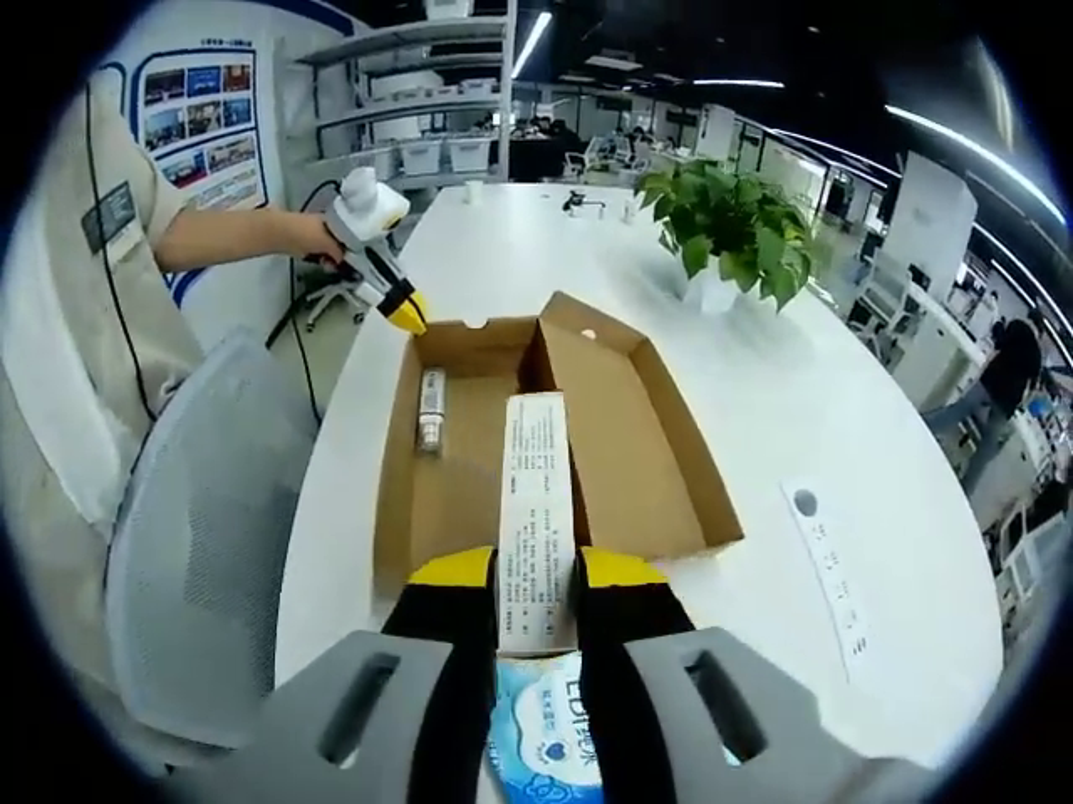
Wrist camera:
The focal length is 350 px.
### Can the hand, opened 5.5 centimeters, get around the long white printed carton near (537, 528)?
Yes

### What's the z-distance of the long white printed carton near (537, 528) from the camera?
~11.9 centimeters

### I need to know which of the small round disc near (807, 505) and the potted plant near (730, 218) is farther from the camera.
The potted plant

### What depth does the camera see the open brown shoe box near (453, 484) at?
~34.7 centimeters

